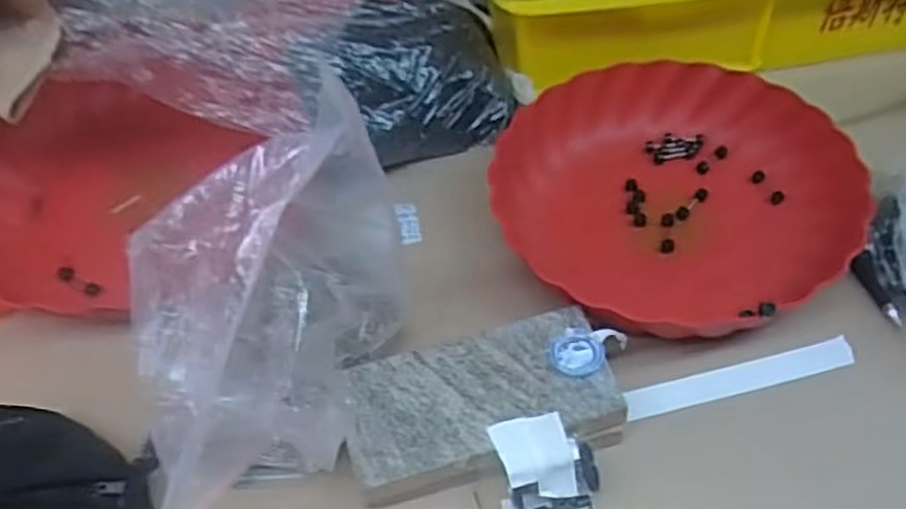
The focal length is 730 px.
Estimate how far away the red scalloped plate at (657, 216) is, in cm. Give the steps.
Edge pixels: (490, 199), (873, 199)
Real size: about 26.5 cm
Size in the image = 873 - 490 = 383 px
Depth = focal length * real size / size in the image = 730 * 26.5 / 383 = 50.5 cm
